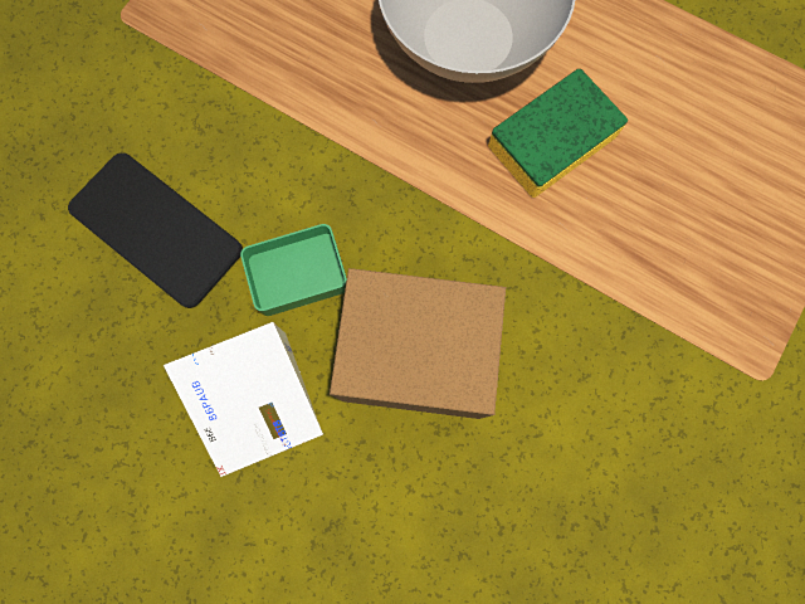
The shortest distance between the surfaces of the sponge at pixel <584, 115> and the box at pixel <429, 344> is 11.4 centimeters.
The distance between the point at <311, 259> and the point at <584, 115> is 27.3 centimeters.
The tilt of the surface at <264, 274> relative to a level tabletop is 0°.
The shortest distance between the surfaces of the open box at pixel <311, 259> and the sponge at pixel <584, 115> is 16.5 centimeters.
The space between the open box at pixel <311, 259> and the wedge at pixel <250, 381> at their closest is 1.9 centimeters.
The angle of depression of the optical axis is 77°.
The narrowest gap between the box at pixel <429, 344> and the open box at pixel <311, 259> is 1.1 centimeters.
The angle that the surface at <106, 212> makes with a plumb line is 90°.
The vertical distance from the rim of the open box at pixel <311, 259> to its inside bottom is 2.0 centimeters.
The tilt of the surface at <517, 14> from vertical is 43°.
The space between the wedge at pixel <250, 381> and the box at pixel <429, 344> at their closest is 2.5 centimeters.
